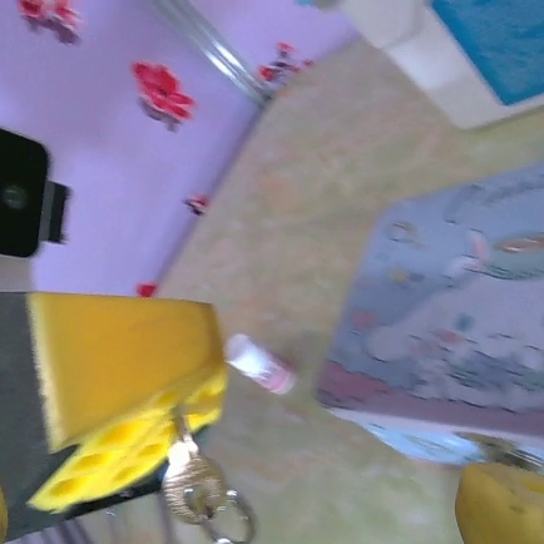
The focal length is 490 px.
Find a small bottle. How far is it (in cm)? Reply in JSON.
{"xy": [261, 364], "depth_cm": 36.8}
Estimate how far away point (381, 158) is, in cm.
46.1
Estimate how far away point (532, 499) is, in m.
0.074
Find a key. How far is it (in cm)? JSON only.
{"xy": [188, 479], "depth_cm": 10.6}
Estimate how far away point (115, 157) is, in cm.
76.2
